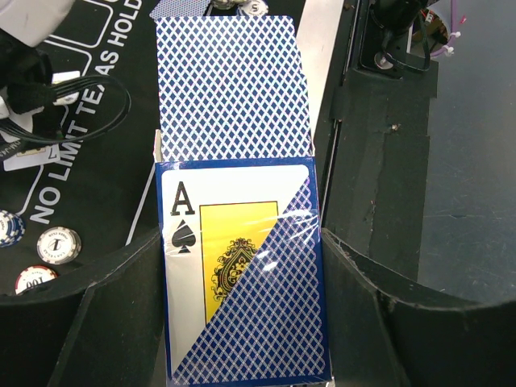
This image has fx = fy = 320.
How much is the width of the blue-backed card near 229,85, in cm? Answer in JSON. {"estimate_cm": 6.3}
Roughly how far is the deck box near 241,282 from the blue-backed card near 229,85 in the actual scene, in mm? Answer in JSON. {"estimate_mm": 82}
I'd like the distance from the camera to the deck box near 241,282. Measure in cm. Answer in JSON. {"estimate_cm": 12.2}
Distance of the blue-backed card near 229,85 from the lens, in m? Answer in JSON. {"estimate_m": 0.136}
